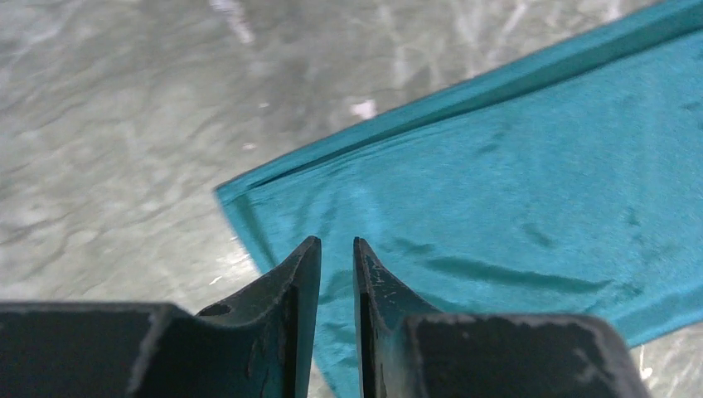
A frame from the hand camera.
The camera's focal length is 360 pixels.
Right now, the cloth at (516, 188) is 14cm from the gripper tips.
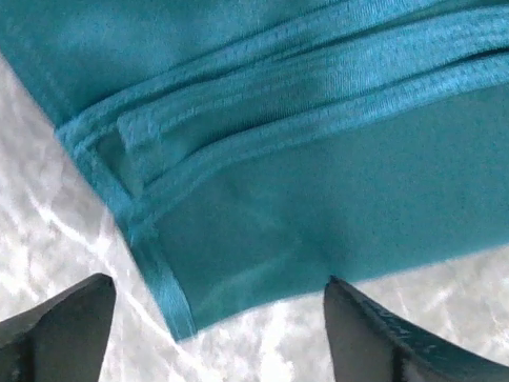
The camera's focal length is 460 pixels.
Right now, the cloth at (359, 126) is 7cm from the gripper tips.
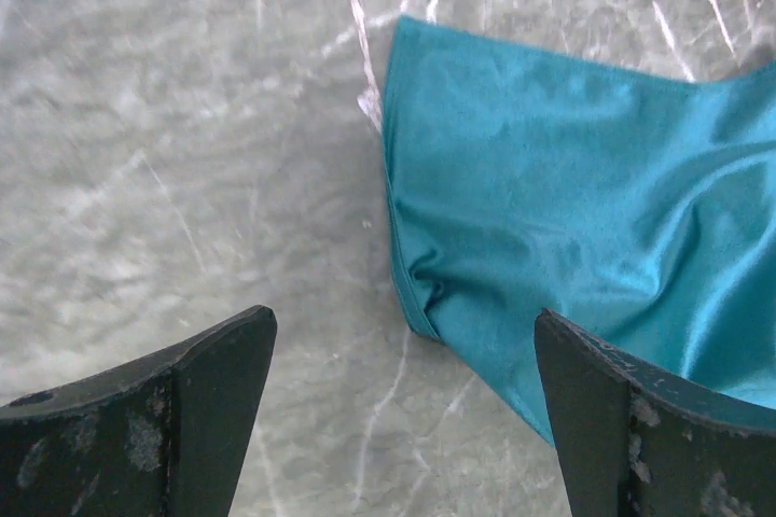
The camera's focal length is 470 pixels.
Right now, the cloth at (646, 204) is 17cm from the gripper tips.
